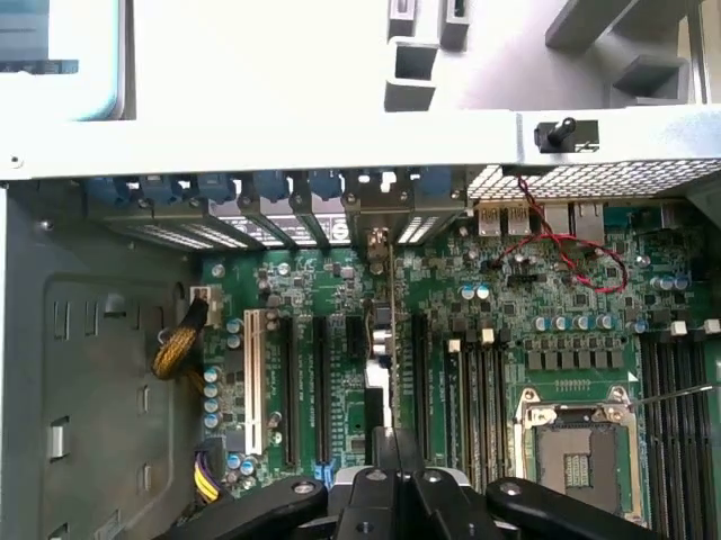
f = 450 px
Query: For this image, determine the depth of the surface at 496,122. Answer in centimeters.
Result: ~13.2 cm.
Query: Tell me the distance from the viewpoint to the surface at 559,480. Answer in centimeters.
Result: ~27.0 cm.
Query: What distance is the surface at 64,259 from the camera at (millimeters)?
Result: ~163 mm.
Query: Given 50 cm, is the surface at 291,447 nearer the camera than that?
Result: Yes.
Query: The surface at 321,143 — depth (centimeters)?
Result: ~13.3 cm.
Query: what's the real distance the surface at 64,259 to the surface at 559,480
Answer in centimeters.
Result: ~28.9 cm.
